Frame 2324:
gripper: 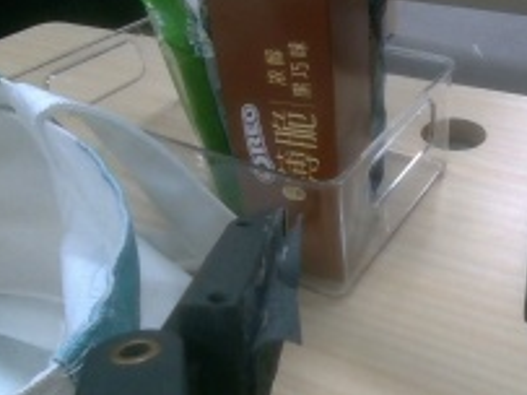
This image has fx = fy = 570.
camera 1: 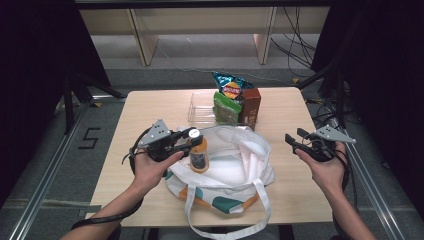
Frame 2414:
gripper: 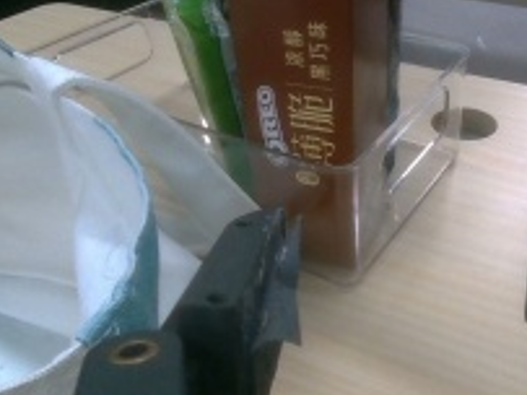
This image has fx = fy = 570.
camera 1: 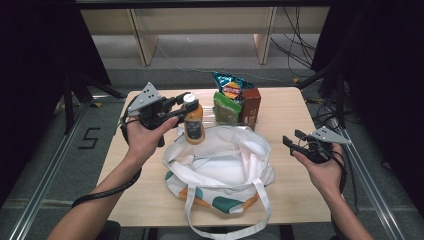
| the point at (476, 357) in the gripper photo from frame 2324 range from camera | 0.26 m |
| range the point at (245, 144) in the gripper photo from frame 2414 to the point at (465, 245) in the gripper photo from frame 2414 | 0.14 m |
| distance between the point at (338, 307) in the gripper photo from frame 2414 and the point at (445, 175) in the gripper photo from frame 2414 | 0.13 m |
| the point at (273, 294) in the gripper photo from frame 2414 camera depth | 0.09 m |
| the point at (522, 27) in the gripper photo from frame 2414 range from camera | 2.05 m |
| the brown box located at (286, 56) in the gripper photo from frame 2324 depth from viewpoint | 0.24 m |
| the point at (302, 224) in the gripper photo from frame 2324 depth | 0.28 m |
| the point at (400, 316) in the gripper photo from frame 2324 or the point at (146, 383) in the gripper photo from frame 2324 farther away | the point at (400, 316) in the gripper photo from frame 2324 |
